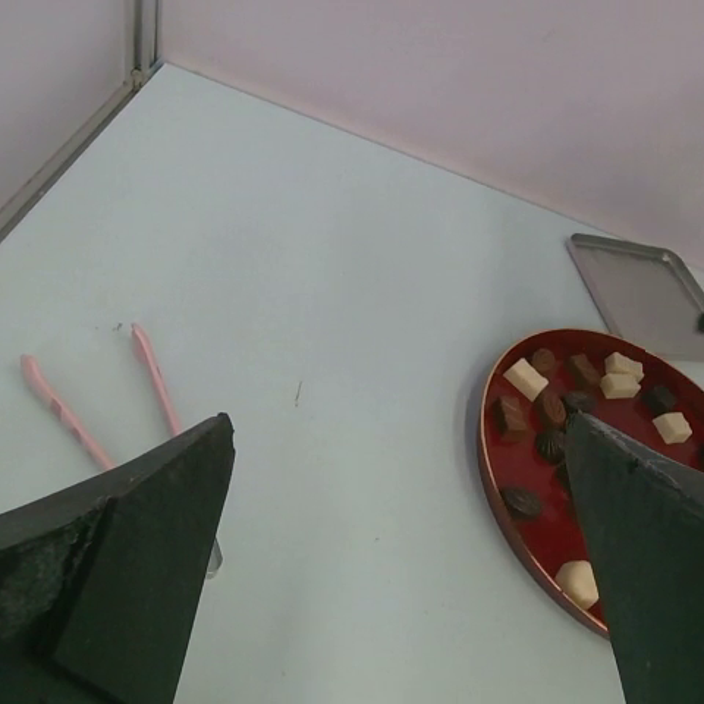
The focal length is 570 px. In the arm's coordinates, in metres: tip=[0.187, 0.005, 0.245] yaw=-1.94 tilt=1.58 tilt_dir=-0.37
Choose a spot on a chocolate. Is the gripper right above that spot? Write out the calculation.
Chocolate: pixel (524, 505)
Going straight down, the gripper lands at: (261, 645)
Gap right in the picture ≈ 0.177 m
Gap up in the picture ≈ 0.106 m
Picture right, in the arm's axes = (cos(yaw), sin(yaw)) = (cos(-1.94), sin(-1.94)) = (-0.361, -0.933)
Picture up, in the arm's axes = (-sin(yaw), cos(yaw)) = (0.933, -0.361)
Move = gap right × picture right + gap up × picture up = 0.177 × (-0.361, -0.933) + 0.106 × (0.933, -0.361) = (0.035, -0.203) m
New position = tip + move = (0.187, 0.005) + (0.035, -0.203) = (0.222, -0.198) m
Distance to move = √(0.035² + (-0.203)²) = 0.206 m
Lined up (within 0.02 m)? 0.206 ≥ 0.02, so no
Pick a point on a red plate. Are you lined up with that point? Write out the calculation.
Red plate: pixel (547, 541)
Going straight down, the gripper lands at: (261, 645)
Gap right in the picture ≈ 0.200 m
Gap up in the picture ≈ 0.085 m
Picture right, in the arm's axes = (cos(yaw), sin(yaw)) = (cos(-1.94), sin(-1.94)) = (-0.361, -0.933)
Picture up, in the arm's axes = (-sin(yaw), cos(yaw)) = (0.933, -0.361)
Move = gap right × picture right + gap up × picture up = 0.200 × (-0.361, -0.933) + 0.085 × (0.933, -0.361) = (0.007, -0.217) m
New position = tip + move = (0.187, 0.005) + (0.007, -0.217) = (0.194, -0.212) m
Distance to move = √(0.007² + (-0.217)²) = 0.217 m
Lined up (within 0.02 m)? 0.217 ≥ 0.02, so no
